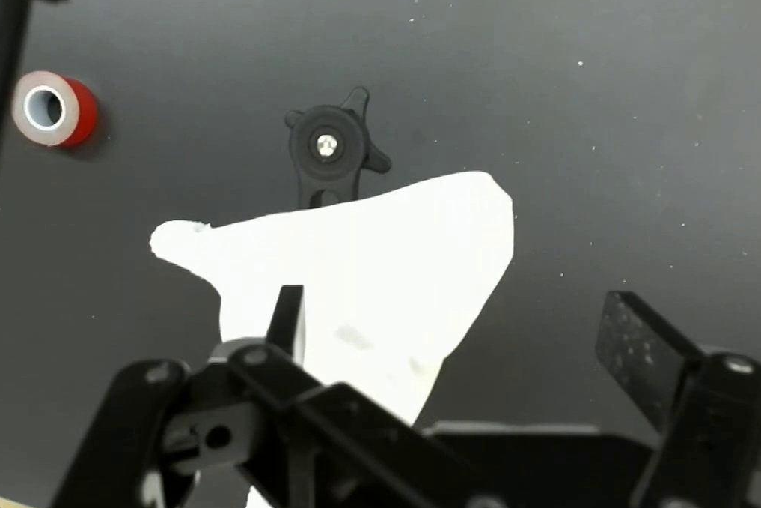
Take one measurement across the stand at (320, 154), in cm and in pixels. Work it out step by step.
Actual span ≈ 6.1 cm
Edges: (293, 163), (371, 138)
Apparent span = sqrt((371 - 293)^2 + (163 - 138)^2) = 82 px
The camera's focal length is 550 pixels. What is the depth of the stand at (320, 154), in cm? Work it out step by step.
Distance = focal length * actual span / apparent span = 550 * 6.1 / 82 = 40.9 cm
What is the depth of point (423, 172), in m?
0.41
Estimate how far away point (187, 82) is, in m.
0.41
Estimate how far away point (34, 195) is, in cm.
43.5
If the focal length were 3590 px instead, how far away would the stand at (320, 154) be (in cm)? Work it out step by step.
Distance = focal length * actual span / apparent span = 3590 * 6.1 / 82 = 267.1 cm
